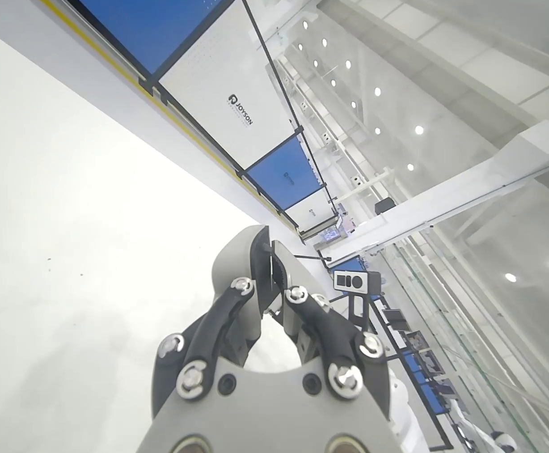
Question: Checking: how far is the point at (440, 302) from my camera right now?
[A] 4.1 meters [B] 2.8 meters
Answer: [A]

Question: Checking: how far is the point at (329, 213) from my camera right now?
[A] 2.1 meters [B] 7.7 meters [C] 4.0 meters [D] 1.1 meters
Answer: [C]

Question: Checking: how far is the point at (306, 8) from my camera right now?
[A] 2.2 meters [B] 4.3 meters [C] 1.1 meters [D] 0.5 meters
Answer: [B]

Question: Checking: how far is the point at (392, 180) from my camera right now?
[A] 6.5 meters [B] 4.5 meters
Answer: [B]

Question: Checking: how far is the point at (361, 24) from my camera right now?
[A] 3.9 meters [B] 1.6 meters [C] 2.5 meters
Answer: [A]

Question: Checking: how far is the point at (309, 298) from my camera right now? No need to be exact.
Answer: 0.1 meters

Question: Camera-to-point at (458, 348) range?
[A] 3.8 meters [B] 5.9 meters [C] 9.0 meters
Answer: [A]

Question: Find the real distance, not the image one, between the point at (306, 8) and the point at (458, 348).
[A] 7.4 meters [B] 33.0 meters [C] 15.6 meters
Answer: [A]

